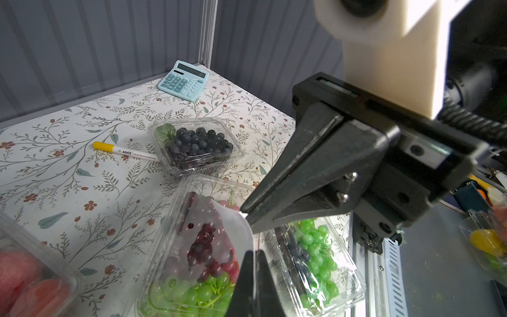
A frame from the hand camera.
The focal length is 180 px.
The calculator located at x=185, y=79 measures 0.122 m across.
From the viewpoint of this photo, the calculator located at x=185, y=79 is 0.599 m away.
